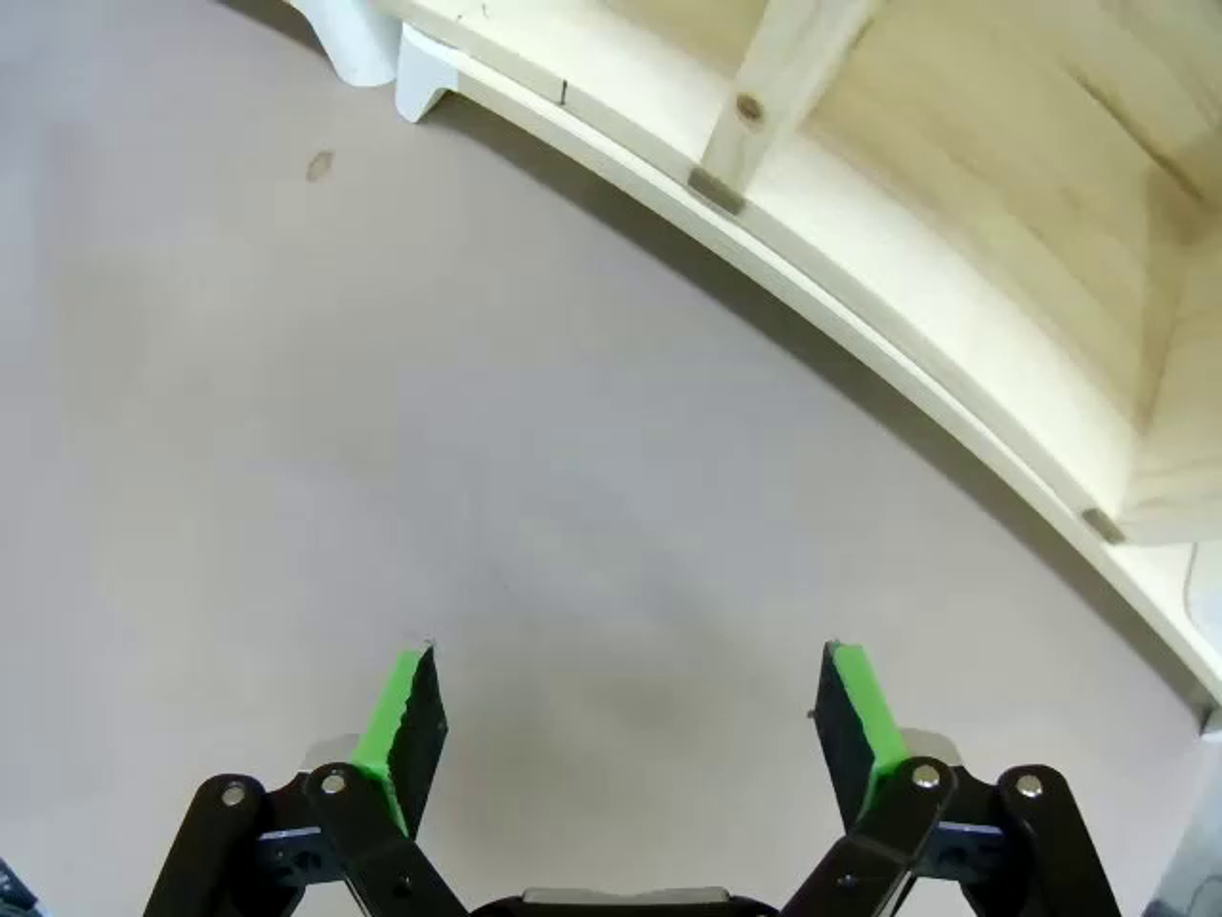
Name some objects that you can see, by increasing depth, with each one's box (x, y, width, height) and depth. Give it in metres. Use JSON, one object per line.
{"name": "wooden shelf", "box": [376, 0, 846, 699], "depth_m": 0.222}
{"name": "white plastic part", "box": [395, 25, 63, 97], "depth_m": 0.236}
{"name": "white plastic part", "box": [290, 0, 109, 88], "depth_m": 0.243}

